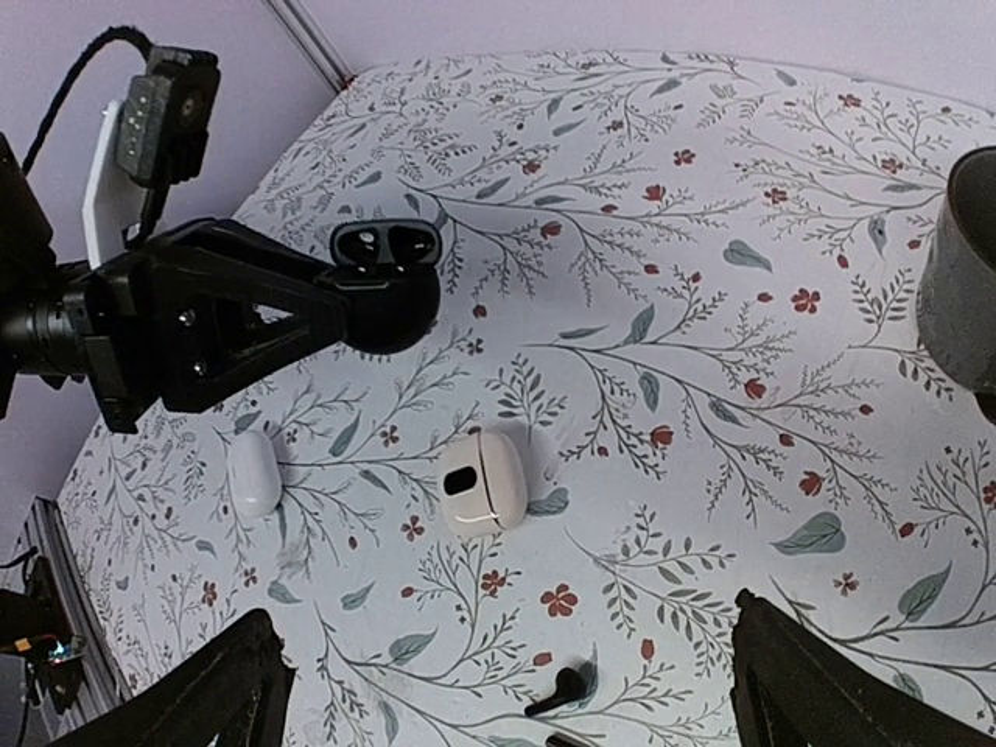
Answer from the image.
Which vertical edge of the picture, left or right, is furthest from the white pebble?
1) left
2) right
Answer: 2
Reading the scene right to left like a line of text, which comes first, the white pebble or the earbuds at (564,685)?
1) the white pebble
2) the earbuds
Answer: 2
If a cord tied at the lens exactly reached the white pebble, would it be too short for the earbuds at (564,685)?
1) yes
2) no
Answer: 2
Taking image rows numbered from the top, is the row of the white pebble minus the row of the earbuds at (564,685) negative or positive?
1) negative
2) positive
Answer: 1
